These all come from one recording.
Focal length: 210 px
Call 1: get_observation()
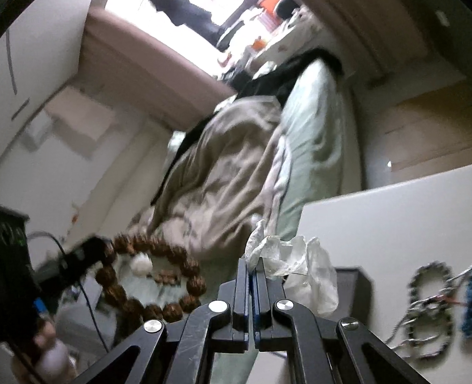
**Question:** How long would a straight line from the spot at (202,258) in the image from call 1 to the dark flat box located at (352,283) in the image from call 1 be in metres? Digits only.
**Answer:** 0.398

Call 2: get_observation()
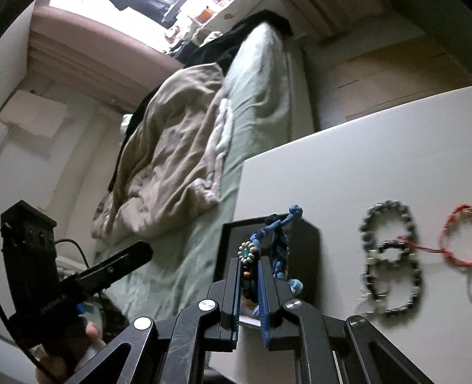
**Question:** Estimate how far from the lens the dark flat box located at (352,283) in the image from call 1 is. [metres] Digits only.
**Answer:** 0.178

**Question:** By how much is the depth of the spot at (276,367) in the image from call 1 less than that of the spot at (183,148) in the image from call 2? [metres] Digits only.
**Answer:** 0.309

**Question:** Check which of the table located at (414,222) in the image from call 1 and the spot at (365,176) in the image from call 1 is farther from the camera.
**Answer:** spot at (365,176) in the image from call 1

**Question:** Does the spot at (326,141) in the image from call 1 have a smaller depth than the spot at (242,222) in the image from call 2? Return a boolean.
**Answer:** False

